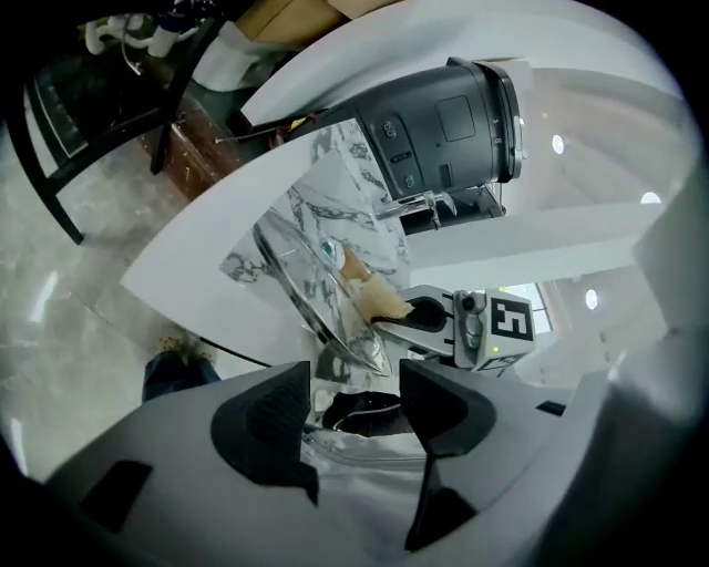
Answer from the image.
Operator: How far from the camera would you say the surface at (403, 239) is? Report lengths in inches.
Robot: Its depth is about 20.3 inches.
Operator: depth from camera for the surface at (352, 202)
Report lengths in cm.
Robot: 35.8 centimetres or so.
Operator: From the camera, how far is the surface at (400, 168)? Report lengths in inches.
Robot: Roughly 24.2 inches from the viewpoint.
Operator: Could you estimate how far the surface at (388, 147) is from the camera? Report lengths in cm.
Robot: It's 55.0 centimetres away.
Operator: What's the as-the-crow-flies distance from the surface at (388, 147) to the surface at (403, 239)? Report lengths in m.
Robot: They're about 0.396 metres apart.
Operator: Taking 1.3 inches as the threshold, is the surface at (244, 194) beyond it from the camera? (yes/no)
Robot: Yes.
